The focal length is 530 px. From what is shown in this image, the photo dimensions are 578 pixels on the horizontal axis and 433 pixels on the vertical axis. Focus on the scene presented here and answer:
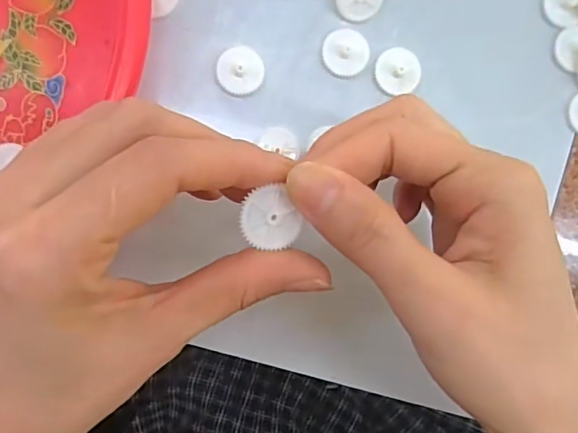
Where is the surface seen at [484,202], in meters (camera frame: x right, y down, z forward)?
(0.059, -0.004, 0.162)

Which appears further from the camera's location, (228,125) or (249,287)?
(228,125)

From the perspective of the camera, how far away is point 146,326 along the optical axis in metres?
0.161

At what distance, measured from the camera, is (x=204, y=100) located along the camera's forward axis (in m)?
0.238

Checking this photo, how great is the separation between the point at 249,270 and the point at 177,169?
41 mm

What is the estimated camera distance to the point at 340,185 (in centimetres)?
16.1

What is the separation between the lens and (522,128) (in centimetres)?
25.5

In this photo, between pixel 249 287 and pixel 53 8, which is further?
pixel 53 8

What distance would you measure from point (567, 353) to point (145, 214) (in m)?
0.127

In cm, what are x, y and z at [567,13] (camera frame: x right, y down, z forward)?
(13.2, -9.6, 25.2)

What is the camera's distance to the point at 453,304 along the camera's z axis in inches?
5.98

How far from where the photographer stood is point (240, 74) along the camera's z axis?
0.788 feet

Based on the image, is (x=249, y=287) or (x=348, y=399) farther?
(x=348, y=399)

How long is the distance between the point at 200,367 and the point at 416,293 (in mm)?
238

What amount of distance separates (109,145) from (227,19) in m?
0.123

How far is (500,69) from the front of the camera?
0.826 feet

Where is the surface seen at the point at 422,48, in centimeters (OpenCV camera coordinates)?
(6.3, -7.9, 25.0)

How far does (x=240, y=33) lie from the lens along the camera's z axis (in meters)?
0.244

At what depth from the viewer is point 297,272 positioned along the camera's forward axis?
16.7 centimetres

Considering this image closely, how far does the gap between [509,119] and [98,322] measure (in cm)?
20.4

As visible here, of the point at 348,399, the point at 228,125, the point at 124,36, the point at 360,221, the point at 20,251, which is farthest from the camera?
the point at 348,399

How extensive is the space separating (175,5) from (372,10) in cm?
8.9

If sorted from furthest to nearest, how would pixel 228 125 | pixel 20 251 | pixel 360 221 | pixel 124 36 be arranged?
pixel 228 125
pixel 124 36
pixel 360 221
pixel 20 251
